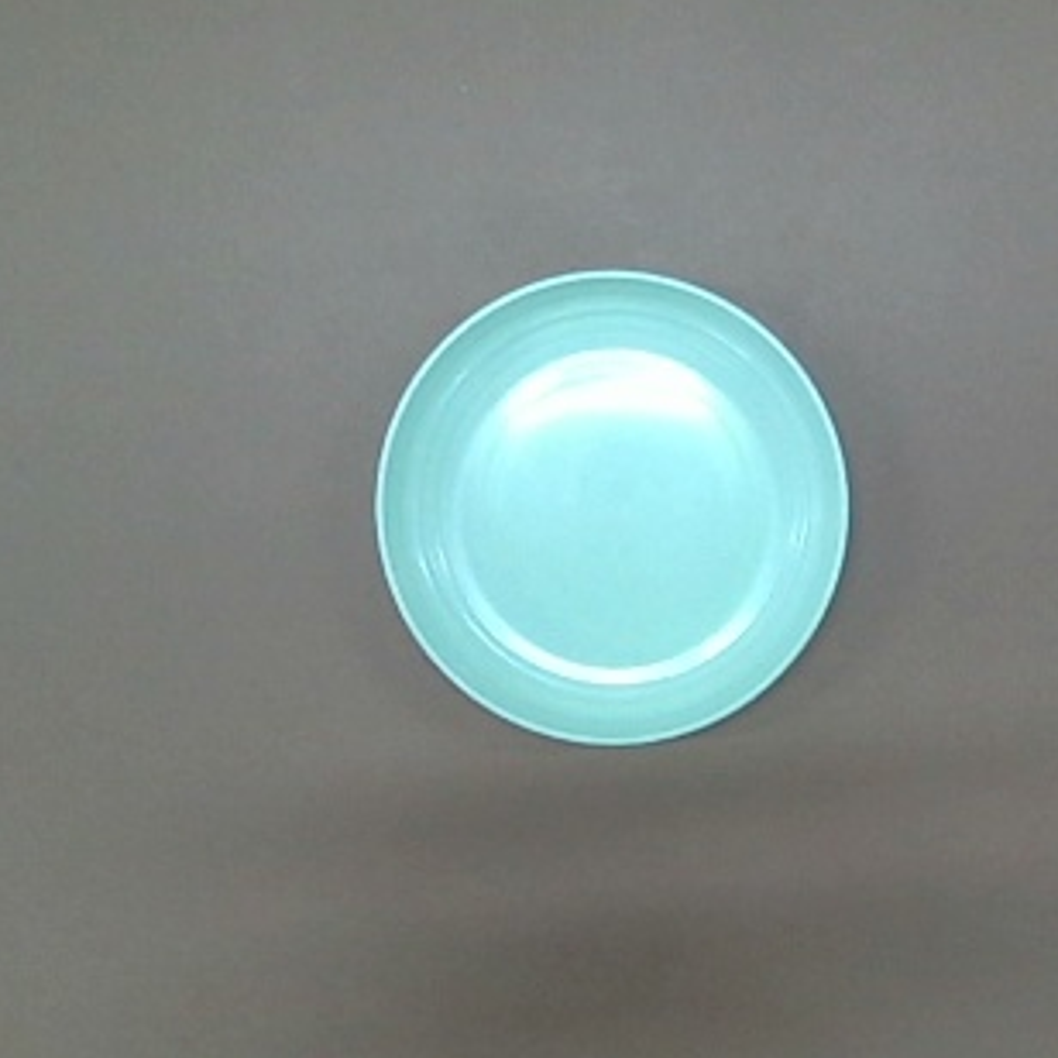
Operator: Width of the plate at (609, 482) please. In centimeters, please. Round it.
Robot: 20 cm
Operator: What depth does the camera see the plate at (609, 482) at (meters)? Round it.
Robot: 0.58 m
